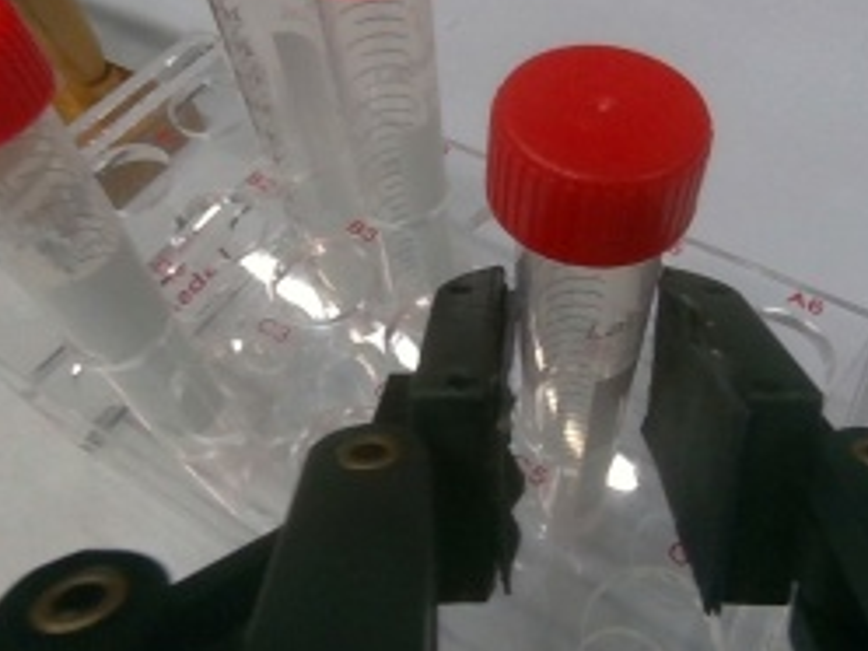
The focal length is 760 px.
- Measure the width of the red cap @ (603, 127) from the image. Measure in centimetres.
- 1.8 centimeters
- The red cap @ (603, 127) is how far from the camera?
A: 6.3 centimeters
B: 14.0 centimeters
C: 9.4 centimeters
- A
